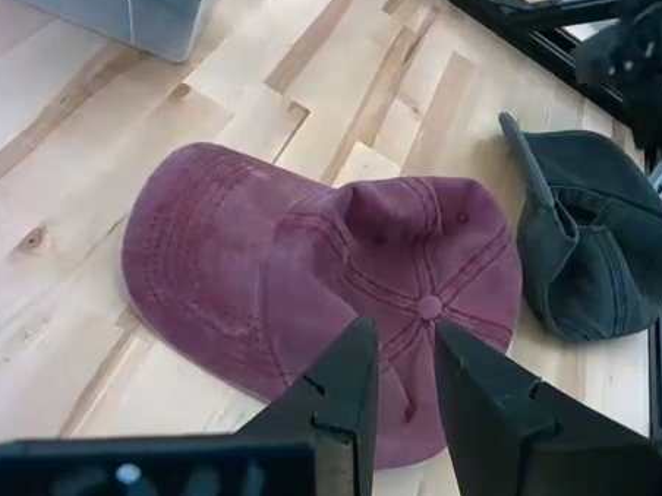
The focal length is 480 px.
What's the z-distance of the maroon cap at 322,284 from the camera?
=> 27.8 cm, roughly.
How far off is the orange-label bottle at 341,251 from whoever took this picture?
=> I can't find the orange-label bottle in this picture.
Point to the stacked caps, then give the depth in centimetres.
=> I can't spot any stacked caps.
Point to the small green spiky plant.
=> I'd need a view that shows the small green spiky plant, and this one doesn't.
